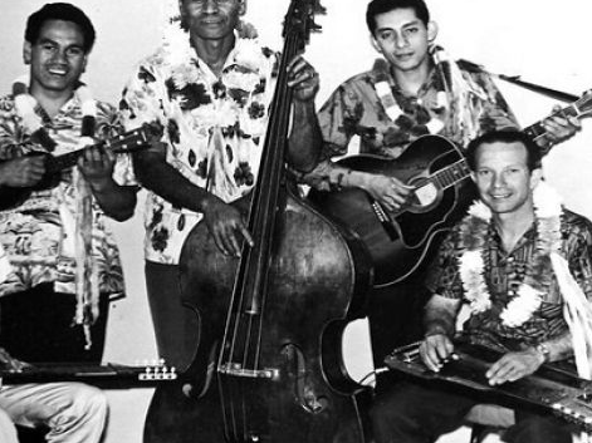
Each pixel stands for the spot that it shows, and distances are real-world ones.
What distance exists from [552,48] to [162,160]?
4.95 ft

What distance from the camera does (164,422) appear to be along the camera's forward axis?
3.75m

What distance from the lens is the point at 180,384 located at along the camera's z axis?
374cm

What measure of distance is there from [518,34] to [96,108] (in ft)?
5.12

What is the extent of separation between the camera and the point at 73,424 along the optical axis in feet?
12.0

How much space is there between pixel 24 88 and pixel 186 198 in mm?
767

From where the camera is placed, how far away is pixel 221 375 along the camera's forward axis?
145 inches

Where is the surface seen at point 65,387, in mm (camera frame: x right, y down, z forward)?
(-679, 489, 3682)

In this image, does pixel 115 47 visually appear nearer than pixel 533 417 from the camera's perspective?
No

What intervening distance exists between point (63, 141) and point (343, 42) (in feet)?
3.66

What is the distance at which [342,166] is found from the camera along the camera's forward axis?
13.8 ft

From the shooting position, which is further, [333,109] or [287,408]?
[333,109]

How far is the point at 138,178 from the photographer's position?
4254 mm

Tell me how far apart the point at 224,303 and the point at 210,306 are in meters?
0.05

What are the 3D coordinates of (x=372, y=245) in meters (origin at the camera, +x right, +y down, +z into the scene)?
(0.25, 0.08, 4.13)

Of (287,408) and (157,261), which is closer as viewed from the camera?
(287,408)

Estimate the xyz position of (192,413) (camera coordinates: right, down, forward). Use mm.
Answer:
(-306, 571, 3713)

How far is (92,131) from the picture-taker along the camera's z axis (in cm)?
427

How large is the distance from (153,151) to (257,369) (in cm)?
93

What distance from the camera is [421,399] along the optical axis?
12.2ft

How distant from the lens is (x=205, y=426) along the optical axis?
369 cm
